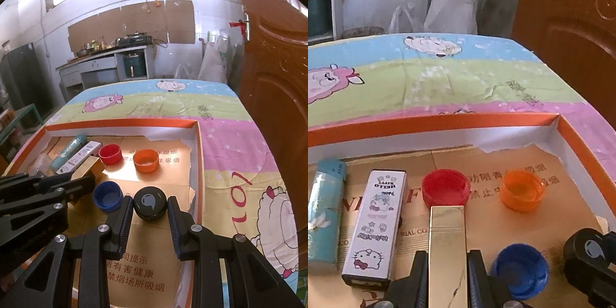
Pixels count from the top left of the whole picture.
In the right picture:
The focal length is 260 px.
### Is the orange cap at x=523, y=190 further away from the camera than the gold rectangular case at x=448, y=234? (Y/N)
Y.

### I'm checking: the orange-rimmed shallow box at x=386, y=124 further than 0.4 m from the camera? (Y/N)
N.

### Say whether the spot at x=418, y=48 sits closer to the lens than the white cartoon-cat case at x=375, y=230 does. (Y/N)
N.

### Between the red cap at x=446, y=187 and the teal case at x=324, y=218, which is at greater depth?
The red cap is the more distant one.

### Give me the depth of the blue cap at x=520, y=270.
Close to 12.4 cm.

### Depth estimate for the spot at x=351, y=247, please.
It's roughly 11.4 cm from the lens.

